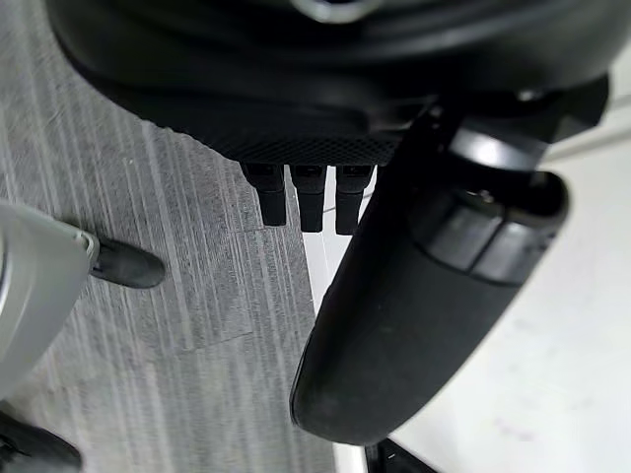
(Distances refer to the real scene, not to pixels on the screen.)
Prompt: I want to know how far pixel (276,284) is from pixel (163,202).
Response: Around 283 mm.

Prompt: Measure pixel (393,398) to pixel (157,169), straight line.
Response: Around 637 mm.

Prompt: How far is pixel (567,148) from where the picture was taken?
Response: Around 250 mm.

Prompt: I'm trying to tell which is farther from the camera, pixel (163,202) or pixel (276,284).
Response: Pixel (276,284).

Prompt: depth from camera for pixel (112,236)
Response: Around 531 mm.

Prompt: Looking at this photo, is pixel (507,369) or pixel (393,398) farther from where the picture was taken?
Response: Pixel (507,369).

Prompt: What's the distance to pixel (157,169) from the camera position?
Response: Around 567 mm.

